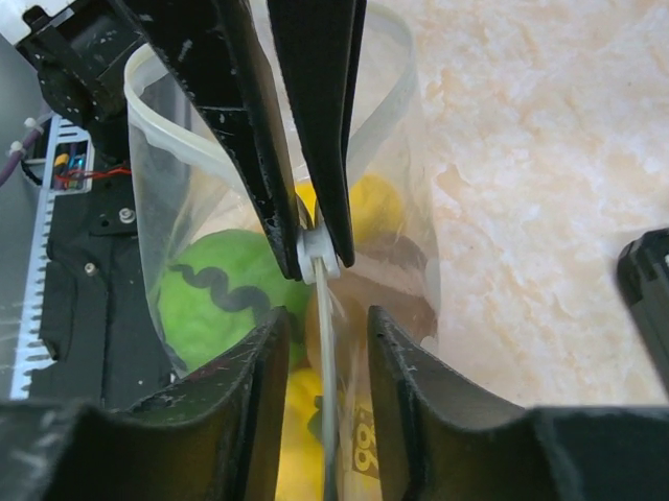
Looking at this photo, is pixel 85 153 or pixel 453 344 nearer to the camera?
pixel 453 344

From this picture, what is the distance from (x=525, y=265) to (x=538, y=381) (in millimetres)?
99

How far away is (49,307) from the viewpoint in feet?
1.19

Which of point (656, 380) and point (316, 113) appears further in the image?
point (656, 380)

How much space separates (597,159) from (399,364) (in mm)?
441

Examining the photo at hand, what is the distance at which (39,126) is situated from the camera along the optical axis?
1.440 ft

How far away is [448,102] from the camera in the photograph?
0.47 metres

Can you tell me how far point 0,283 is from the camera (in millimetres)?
370

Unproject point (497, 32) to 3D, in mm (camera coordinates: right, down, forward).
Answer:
(186, -249, 512)

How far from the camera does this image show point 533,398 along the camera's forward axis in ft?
1.14

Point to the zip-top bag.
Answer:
(159, 209)

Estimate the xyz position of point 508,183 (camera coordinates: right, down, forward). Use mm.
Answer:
(166, -64, 429)

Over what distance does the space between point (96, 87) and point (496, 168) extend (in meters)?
0.34

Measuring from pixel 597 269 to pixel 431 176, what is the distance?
0.555 ft

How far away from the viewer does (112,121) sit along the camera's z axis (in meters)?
0.36

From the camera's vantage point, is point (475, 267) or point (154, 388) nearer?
point (154, 388)

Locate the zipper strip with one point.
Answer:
(324, 356)

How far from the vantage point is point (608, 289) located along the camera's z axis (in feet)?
1.27

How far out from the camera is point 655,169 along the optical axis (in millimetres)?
440
